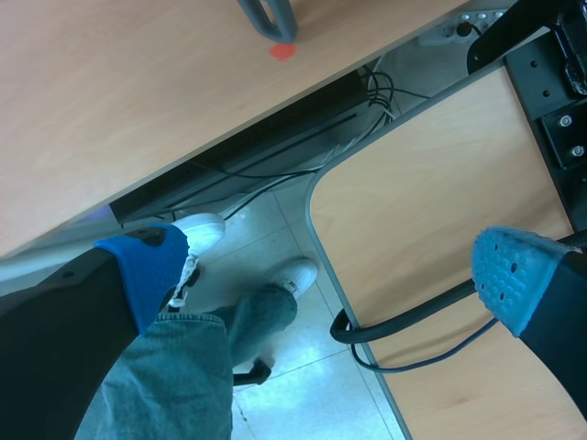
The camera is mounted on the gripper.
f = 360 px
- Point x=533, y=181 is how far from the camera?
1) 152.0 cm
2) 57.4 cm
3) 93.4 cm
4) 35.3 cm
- 4
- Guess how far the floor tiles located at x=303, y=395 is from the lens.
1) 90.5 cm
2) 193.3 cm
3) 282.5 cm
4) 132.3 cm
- 4
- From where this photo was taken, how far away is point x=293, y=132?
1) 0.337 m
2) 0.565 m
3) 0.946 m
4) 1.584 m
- 2
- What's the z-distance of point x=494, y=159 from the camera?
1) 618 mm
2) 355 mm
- 2
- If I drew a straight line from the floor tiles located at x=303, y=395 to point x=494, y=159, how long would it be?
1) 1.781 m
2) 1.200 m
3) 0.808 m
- 2
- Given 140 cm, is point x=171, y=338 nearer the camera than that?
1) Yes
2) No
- 1
